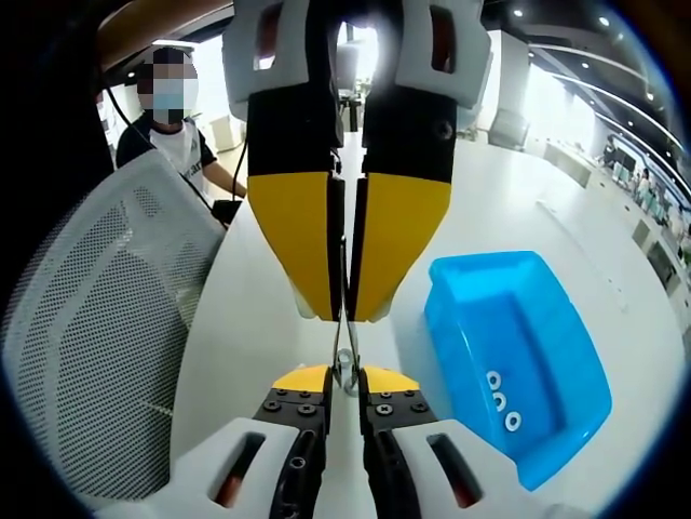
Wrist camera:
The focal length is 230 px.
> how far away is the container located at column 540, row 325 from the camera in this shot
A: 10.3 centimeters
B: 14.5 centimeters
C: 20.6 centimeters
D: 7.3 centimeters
B
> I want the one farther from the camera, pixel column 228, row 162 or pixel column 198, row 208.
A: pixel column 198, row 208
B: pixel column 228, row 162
B
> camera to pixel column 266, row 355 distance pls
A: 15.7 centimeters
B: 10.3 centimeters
A
